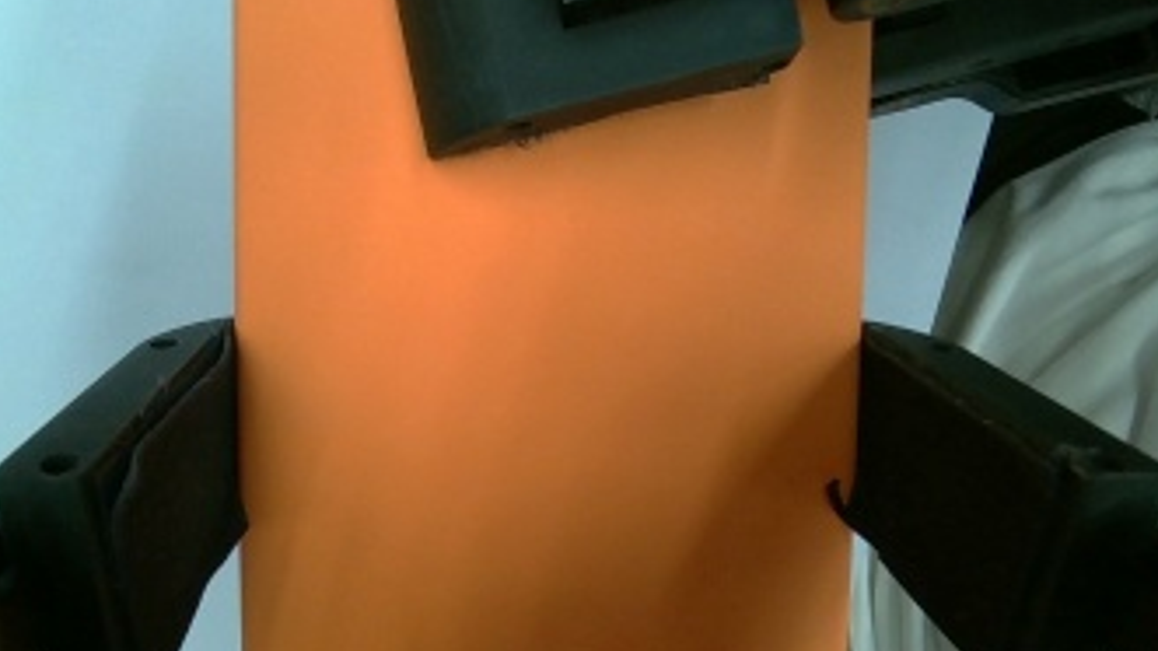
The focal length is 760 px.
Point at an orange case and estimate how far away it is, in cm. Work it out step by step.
Pixel: (547, 320)
Edges: (243, 363), (855, 363)
Size in the image = 855 - 243 = 612 px
Physical size ≈ 6.8 cm
Distance from the camera = focal length · physical size / size in the image = 760 · 6.8 / 612 = 8.4 cm
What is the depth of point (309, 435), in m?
0.09
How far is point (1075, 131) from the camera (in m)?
0.31
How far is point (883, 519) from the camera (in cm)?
8.2
